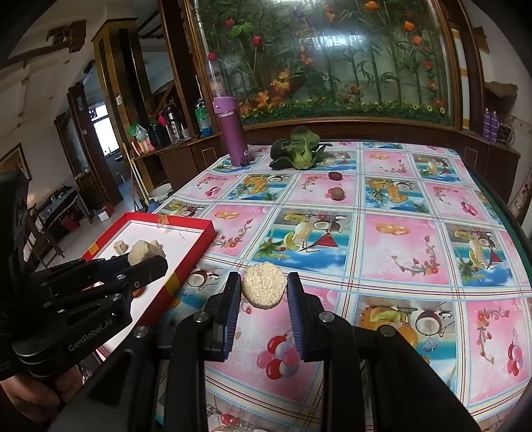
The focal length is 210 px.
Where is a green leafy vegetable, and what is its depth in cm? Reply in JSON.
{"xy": [300, 150], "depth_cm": 44.5}
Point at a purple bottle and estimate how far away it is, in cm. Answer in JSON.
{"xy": [226, 111], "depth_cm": 49.8}
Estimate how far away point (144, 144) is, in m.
1.611
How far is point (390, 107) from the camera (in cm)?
95.3
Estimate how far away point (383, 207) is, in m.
0.298
